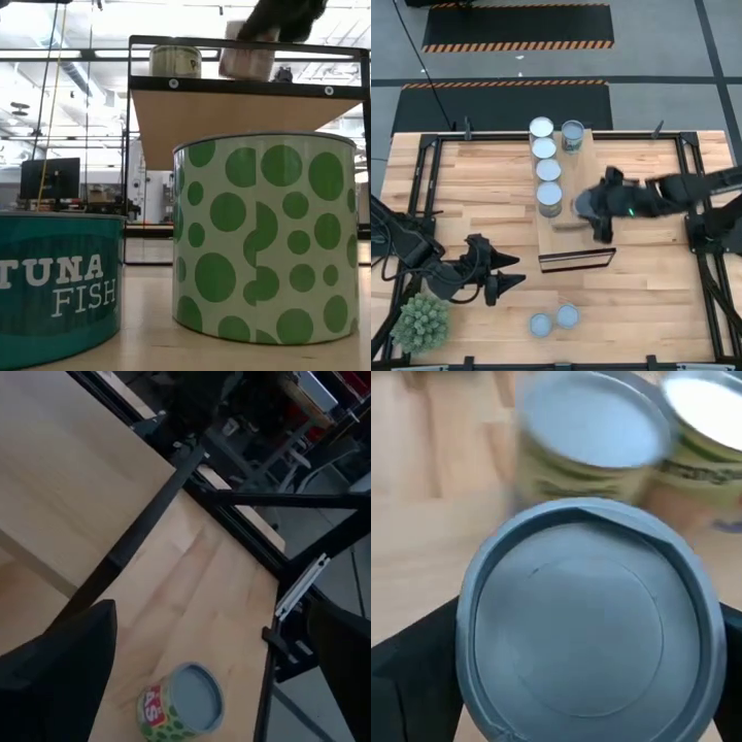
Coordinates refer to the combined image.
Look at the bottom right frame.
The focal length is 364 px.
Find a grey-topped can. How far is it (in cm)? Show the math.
Location: (591, 631)
Opposite edges: (456, 619), (723, 619)
Apparent size = 723 − 456 = 267 px
Physical size ≈ 6.3 cm
Distance = focal length × physical size ÷ apparent size = 364 × 6.3 ÷ 267 = 8.6 cm
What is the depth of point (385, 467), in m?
0.420
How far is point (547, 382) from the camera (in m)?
0.166
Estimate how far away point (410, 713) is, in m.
0.064
